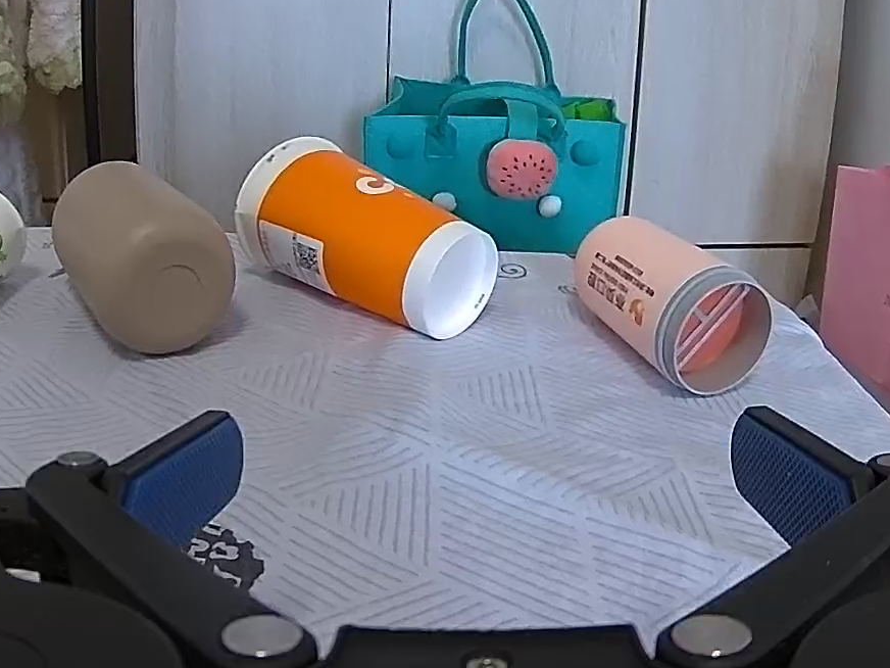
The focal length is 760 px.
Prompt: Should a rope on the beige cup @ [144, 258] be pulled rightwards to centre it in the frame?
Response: yes

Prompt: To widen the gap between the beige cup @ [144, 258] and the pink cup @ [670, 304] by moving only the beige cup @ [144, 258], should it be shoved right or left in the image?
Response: left

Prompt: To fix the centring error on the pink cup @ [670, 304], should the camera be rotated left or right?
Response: right

